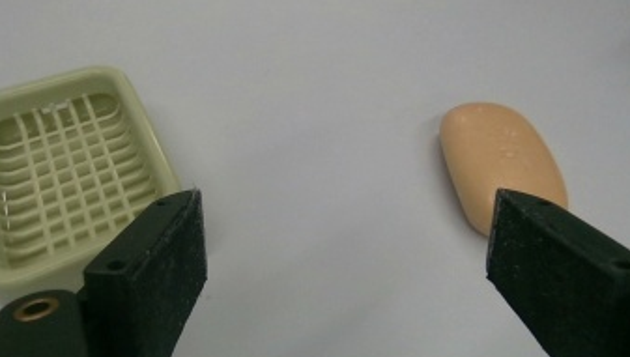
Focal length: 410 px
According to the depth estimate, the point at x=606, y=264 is sixty-seven millimetres from the camera.
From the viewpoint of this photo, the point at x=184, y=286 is eighty-three millimetres away.
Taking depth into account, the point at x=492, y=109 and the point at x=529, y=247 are one hundred seventy-four millimetres apart.
